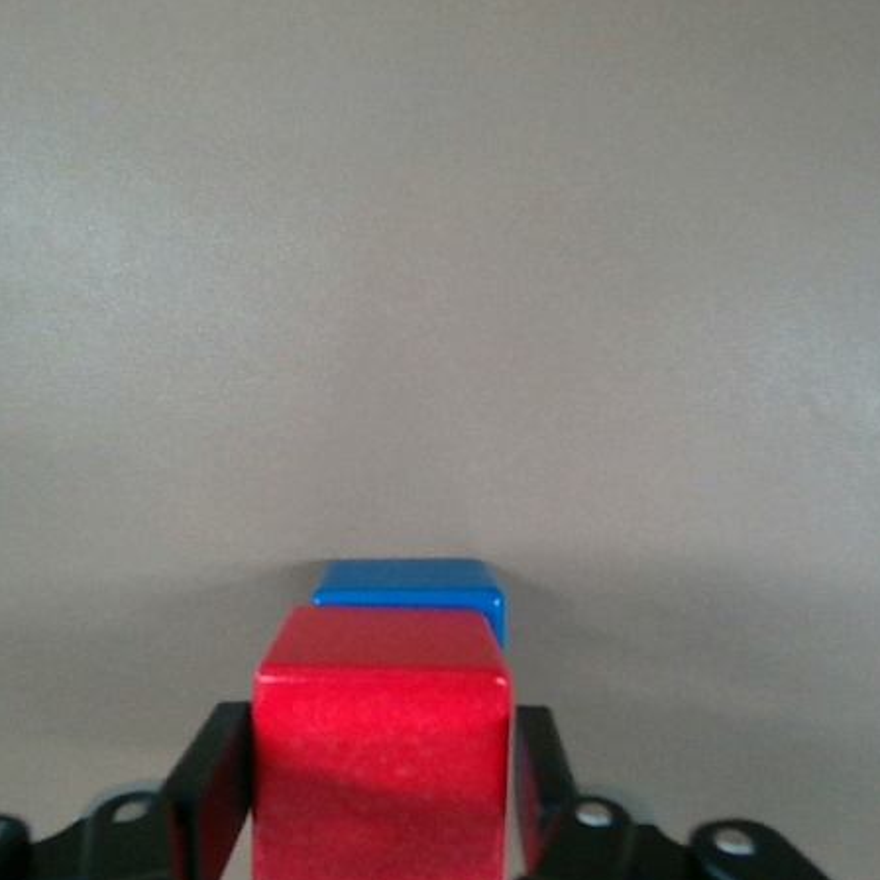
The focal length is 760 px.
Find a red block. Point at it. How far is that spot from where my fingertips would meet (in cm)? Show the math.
Where the fingertips would meet: pixel (389, 747), depth ~ 16.4 cm
Red block: pixel (384, 704), depth ~ 14.2 cm
Forward = object depth - fingertip depth = 14.2 - 16.4 = -2.2 cm
Right of the fingertips ~ 0.0 cm
Down from the fingertips ~ -1.6 cm
Straight-line distance = sqrt(forward**2 + right**2 + down**2) = sqrt((-2.2)**2 + 0.0**2 + (-1.6)**2) = 2.7 cm
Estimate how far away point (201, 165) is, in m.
0.229
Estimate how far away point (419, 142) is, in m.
0.232
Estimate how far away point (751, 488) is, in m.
0.244
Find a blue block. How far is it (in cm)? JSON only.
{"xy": [409, 584], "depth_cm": 20.5}
